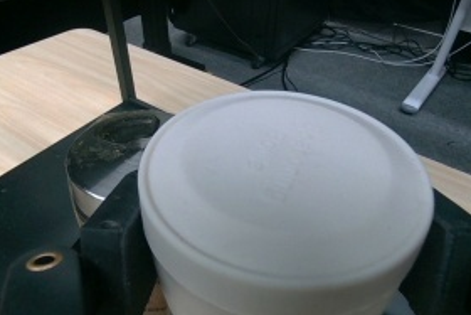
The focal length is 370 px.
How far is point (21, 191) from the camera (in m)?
0.267
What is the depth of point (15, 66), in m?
0.429
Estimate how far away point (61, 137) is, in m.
0.339
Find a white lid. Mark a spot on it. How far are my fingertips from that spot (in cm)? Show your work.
Where the fingertips would meet: pixel (265, 188), depth ≈ 11.2 cm
White lid: pixel (285, 186), depth ≈ 6.9 cm
Forward = object depth − fingertip depth = 6.9 − 11.2 = -4.3 cm
Right of the fingertips ≈ 0.0 cm
Down from the fingertips ≈ -0.3 cm
Distance = √(forward² + right² + down²) = √((-4.3)² + 0.0² + (-0.3)²) = 4.3 cm
